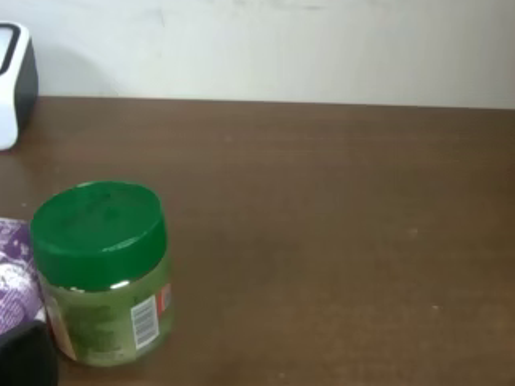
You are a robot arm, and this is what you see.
the green-capped jar longest dimension - 10.1 cm
